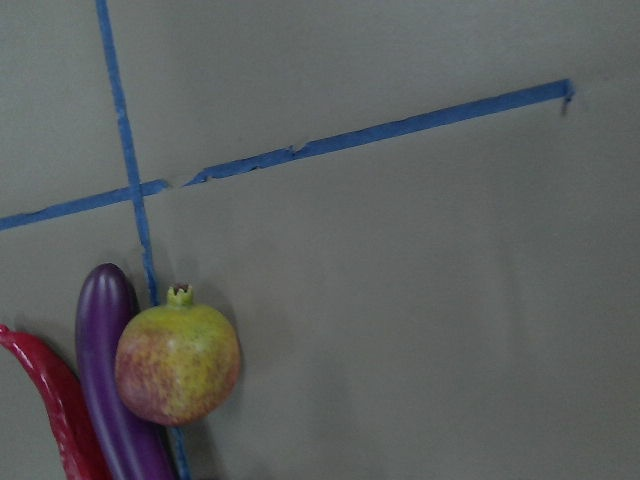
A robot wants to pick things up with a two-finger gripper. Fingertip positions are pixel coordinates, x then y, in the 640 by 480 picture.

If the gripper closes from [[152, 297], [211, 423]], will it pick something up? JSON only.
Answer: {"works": true}

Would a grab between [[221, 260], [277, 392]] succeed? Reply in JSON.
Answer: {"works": false, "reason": "misses"}

